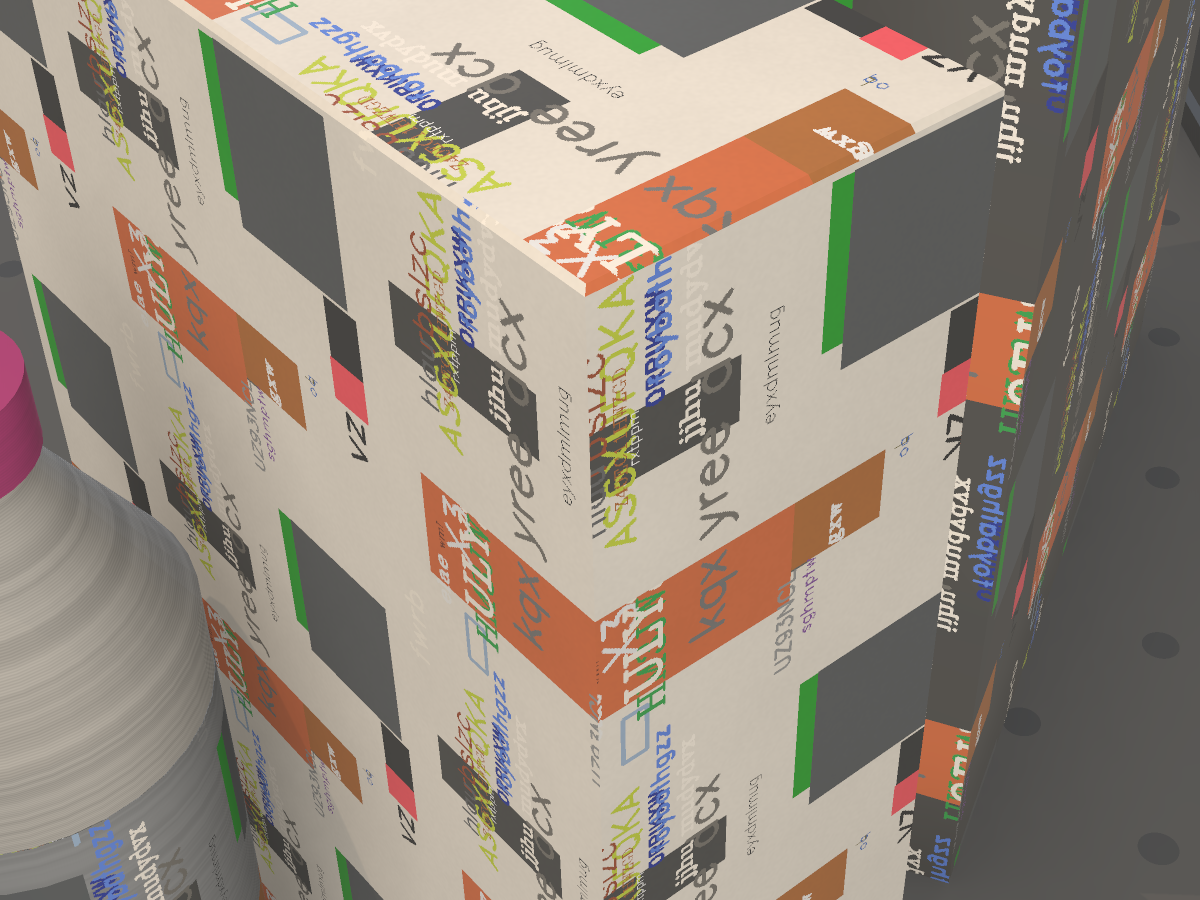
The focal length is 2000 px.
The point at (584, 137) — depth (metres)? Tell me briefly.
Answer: The depth at the point at (584, 137) is 0.216m.
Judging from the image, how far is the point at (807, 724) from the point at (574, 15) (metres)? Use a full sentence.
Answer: As the crow flies, the point at (807, 724) to the point at (574, 15) is 0.099m.
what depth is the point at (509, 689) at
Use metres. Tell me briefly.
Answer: The point at (509, 689) appears at a camera distance of 0.251m.
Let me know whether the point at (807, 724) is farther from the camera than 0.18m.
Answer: Yes.
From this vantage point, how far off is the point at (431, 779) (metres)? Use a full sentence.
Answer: The estimated depth of the point at (431, 779) from the camera is 0.288m.
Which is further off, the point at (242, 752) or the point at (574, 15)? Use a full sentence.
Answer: Between the point at (242, 752) and the point at (574, 15), the object deeper in the scene is the point at (242, 752).
